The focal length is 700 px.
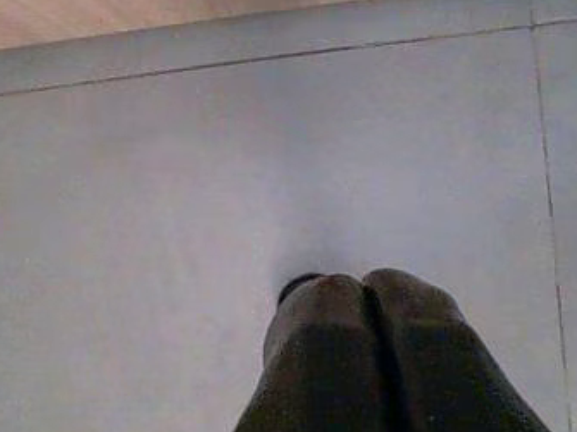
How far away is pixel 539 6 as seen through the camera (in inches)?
24.79

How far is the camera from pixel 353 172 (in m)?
0.65

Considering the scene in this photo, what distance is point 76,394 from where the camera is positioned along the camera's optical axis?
0.67m

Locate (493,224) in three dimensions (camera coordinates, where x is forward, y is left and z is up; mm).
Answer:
(632, -187, -8)

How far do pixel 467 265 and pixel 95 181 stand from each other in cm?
35.6

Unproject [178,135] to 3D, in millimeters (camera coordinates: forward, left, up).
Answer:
(661, 102, 75)

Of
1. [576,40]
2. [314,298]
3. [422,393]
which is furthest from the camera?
[576,40]

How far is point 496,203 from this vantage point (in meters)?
0.63

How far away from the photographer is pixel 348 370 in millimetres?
69

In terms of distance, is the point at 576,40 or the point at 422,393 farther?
the point at 576,40

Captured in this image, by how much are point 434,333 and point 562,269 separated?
600 mm

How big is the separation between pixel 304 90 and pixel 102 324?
29.2cm

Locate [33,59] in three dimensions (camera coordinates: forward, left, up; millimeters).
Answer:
(675, 240, 147)

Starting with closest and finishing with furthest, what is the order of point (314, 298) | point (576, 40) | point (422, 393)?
point (422, 393) < point (314, 298) < point (576, 40)

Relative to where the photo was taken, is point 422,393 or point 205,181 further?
point 205,181

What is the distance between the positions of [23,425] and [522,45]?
59.3cm

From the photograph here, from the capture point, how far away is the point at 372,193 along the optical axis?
2.111ft

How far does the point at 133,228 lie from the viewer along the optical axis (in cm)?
66.6

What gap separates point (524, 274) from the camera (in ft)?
2.06

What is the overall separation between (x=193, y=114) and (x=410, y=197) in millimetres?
215

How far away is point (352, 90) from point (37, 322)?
373 mm

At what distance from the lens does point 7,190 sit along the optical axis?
0.68 metres
